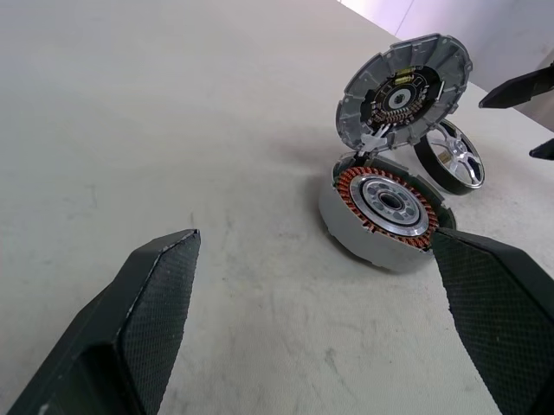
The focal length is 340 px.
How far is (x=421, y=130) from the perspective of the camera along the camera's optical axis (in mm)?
241

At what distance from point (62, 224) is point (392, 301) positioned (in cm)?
18.7

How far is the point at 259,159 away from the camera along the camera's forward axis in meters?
0.26

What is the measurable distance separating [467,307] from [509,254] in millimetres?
18

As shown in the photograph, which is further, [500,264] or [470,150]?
[470,150]

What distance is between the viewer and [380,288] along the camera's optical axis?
0.690ft

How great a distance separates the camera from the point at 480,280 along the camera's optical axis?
3.08 inches

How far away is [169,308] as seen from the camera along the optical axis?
0.08 meters

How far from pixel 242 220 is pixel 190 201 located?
1.34 inches

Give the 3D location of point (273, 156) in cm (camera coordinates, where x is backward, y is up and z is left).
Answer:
(-26.7, 4.2, 0.4)

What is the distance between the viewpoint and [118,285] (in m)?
0.07

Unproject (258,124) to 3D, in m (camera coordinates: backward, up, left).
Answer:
(-0.291, 0.074, 0.018)

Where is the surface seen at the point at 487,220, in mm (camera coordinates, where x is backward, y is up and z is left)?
(-320, -8, -196)

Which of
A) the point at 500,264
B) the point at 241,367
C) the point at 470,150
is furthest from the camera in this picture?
the point at 470,150

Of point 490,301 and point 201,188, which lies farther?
point 201,188

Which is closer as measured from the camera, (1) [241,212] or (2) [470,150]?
(1) [241,212]

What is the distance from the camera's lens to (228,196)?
0.22 m

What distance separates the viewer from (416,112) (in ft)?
0.77

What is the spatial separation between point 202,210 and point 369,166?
128mm

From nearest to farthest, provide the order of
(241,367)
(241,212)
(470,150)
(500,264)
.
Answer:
(500,264), (241,367), (241,212), (470,150)

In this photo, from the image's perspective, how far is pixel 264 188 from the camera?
23.8 centimetres

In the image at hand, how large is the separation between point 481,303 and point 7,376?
0.15 meters
